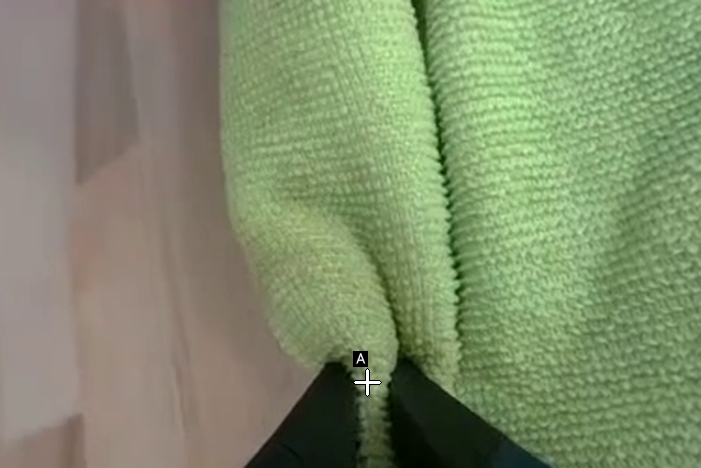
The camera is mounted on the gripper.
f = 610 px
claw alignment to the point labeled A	Left by 0.2 cm / up by 0.7 cm
